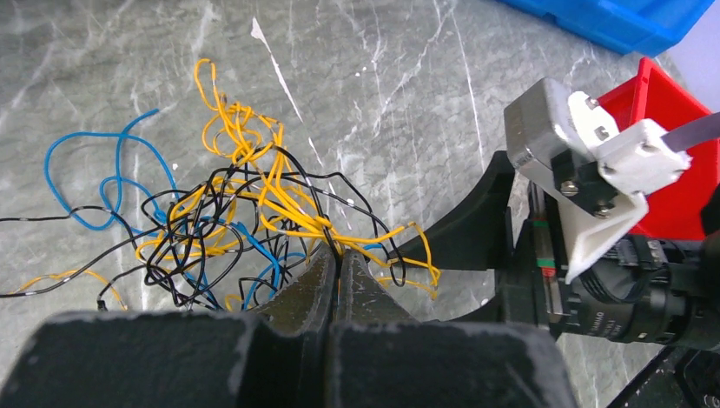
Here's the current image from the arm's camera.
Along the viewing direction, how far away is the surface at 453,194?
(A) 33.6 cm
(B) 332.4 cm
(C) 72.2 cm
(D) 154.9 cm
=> (A) 33.6 cm
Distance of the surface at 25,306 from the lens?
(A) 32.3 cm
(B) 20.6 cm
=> (B) 20.6 cm
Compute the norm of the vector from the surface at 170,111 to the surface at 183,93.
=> 1.8 cm
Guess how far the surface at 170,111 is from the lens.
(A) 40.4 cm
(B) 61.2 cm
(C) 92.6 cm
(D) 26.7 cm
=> (D) 26.7 cm
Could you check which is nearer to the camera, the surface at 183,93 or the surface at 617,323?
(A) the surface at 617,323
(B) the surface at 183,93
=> (A) the surface at 617,323
